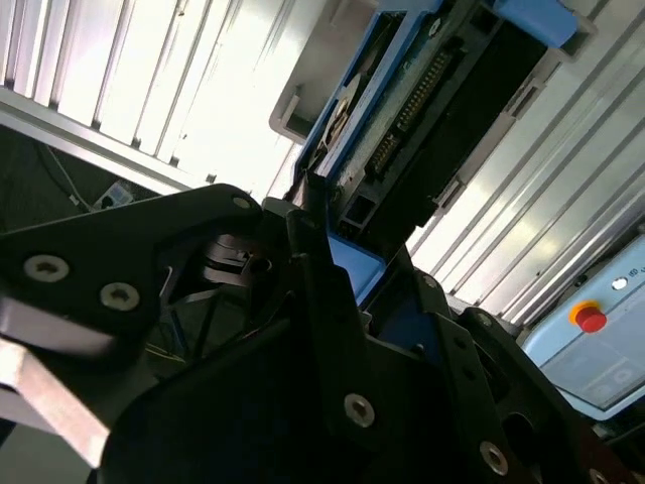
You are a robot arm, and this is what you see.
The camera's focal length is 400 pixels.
Point (280, 403) is at a depth of 7.0 cm.
The scene depth at point (60, 175) is 127.1 cm.
Relative to the camera, point (508, 413) sits at a depth of 9.6 cm.
Given point (48, 319) and point (128, 210), the farther one from the lens is point (128, 210).
The distance between the lens and point (413, 443) is 7.3 cm.
The range from the camera to point (327, 398) is 6.6 cm.
